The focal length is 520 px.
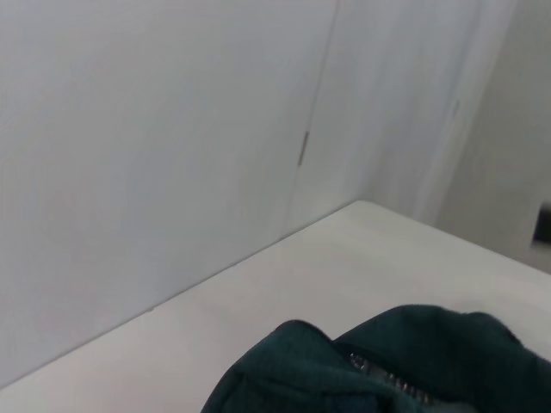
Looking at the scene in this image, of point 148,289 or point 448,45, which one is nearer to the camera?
point 148,289

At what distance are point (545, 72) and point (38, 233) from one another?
4.546 ft

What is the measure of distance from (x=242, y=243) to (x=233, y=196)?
79 mm

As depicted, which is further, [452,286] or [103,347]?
[452,286]

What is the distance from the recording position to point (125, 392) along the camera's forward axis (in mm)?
383

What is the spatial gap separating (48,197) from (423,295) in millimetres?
456

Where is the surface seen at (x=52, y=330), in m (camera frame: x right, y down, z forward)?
(-0.154, 0.087, 0.376)

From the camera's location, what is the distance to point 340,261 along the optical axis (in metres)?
0.655

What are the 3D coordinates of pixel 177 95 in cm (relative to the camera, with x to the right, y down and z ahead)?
(-6.7, -8.3, 38.3)

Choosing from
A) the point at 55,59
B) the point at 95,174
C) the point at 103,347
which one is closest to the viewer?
the point at 55,59

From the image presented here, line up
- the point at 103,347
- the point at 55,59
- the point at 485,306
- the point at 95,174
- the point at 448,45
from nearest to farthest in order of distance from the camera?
the point at 55,59 < the point at 95,174 < the point at 103,347 < the point at 485,306 < the point at 448,45

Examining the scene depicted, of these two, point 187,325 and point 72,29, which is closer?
point 72,29

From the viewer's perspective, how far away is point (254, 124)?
1.602 feet

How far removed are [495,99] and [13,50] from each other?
1.400 meters

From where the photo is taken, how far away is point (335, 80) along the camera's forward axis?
1.955 feet

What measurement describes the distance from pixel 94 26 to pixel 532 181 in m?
1.398

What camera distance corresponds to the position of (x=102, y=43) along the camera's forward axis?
1.016ft

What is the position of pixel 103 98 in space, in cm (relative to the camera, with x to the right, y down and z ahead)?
(-10.3, -6.9, 32.7)

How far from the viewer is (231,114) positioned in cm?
44.9

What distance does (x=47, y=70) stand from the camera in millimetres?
287

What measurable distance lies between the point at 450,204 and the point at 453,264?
2.908 ft

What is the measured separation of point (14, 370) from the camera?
360 mm

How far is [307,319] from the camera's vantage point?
52.3 cm
